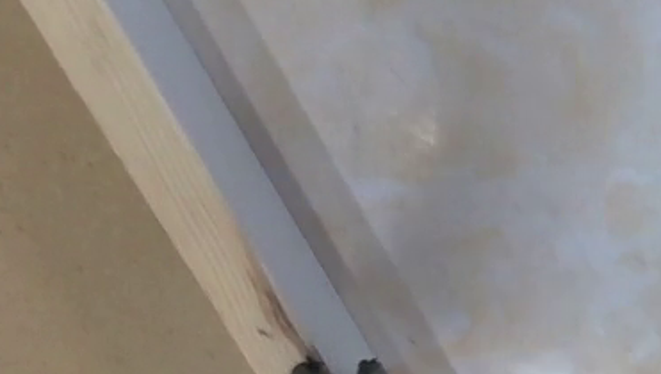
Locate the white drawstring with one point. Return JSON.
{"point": null}
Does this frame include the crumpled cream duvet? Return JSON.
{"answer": false}
Give the pixel coordinates of a wood strip. Return JSON.
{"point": [122, 107]}
